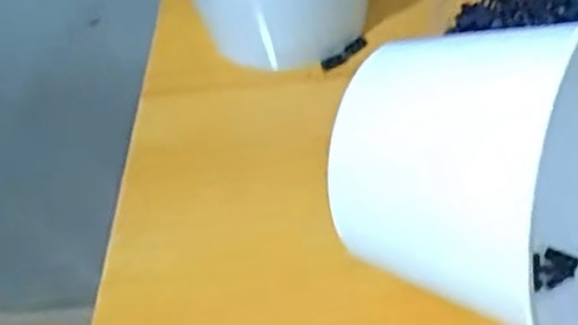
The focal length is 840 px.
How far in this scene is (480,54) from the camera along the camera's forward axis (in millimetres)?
401

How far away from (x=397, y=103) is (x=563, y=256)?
13.5 cm

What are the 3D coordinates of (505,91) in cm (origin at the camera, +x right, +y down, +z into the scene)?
(10.4, -3.4, 39.2)

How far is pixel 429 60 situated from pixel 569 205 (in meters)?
0.121

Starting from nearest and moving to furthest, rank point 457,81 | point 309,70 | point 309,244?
point 457,81, point 309,244, point 309,70

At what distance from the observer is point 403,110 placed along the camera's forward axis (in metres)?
0.404

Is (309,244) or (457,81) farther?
(309,244)

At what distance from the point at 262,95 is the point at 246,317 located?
181 millimetres

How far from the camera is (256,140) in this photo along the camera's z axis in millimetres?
578

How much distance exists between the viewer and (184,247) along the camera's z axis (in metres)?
0.524

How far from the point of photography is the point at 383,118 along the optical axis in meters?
0.406

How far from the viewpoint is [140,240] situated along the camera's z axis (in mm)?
529

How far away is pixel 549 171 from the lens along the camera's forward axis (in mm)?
447

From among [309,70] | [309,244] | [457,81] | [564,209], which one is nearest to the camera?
[457,81]

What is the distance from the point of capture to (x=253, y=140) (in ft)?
1.896

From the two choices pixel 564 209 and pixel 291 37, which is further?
pixel 291 37

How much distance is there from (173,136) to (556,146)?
26.7 centimetres

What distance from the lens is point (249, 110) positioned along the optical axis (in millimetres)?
594

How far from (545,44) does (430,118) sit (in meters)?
0.065

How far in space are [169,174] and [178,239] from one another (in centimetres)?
5.5

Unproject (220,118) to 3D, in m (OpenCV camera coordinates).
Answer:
(-0.047, -0.031, 0.593)

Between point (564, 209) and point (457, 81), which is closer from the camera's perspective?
point (457, 81)

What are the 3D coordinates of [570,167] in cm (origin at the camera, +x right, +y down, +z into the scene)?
(15.3, 0.3, 44.4)
